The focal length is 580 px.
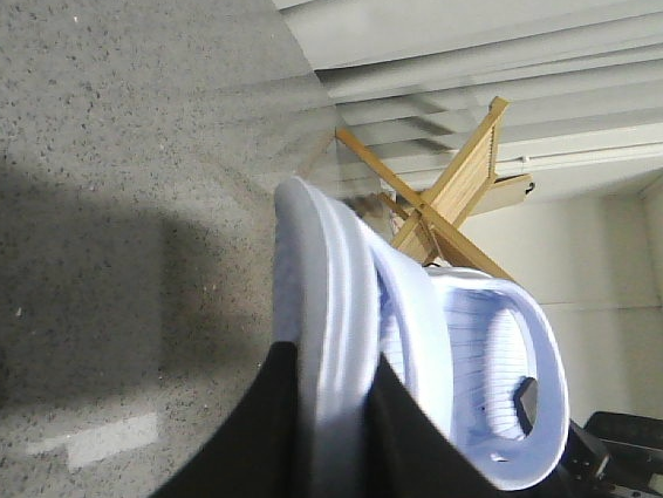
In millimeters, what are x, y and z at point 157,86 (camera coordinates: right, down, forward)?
(-117, -109, 384)

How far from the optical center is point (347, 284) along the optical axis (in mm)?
103

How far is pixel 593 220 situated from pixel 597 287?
223 millimetres

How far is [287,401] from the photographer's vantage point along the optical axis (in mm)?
90

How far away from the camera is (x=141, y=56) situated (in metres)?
0.366

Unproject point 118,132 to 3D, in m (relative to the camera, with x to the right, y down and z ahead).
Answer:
(-0.124, -0.068, 0.336)

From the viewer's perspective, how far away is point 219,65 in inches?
19.29

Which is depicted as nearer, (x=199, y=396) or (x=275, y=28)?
(x=199, y=396)

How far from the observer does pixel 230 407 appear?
1.507ft

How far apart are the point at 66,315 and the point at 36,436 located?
0.055m

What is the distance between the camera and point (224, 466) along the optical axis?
73mm

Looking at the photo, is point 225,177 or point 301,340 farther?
point 225,177

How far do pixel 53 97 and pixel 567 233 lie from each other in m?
1.928

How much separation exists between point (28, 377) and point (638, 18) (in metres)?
0.882

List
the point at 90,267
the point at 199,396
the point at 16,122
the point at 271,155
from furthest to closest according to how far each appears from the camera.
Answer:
the point at 271,155 > the point at 199,396 > the point at 90,267 > the point at 16,122

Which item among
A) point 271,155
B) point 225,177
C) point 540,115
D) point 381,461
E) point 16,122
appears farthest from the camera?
point 540,115

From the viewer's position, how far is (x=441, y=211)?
1.022m

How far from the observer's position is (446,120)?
45.69 inches

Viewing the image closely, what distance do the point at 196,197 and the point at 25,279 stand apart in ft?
0.597

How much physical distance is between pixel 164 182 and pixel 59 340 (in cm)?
14.0

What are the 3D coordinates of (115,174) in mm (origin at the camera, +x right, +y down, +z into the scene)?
(-124, -43, 329)

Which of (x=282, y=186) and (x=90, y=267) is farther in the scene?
(x=90, y=267)

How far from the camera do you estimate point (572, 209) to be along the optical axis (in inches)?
77.69
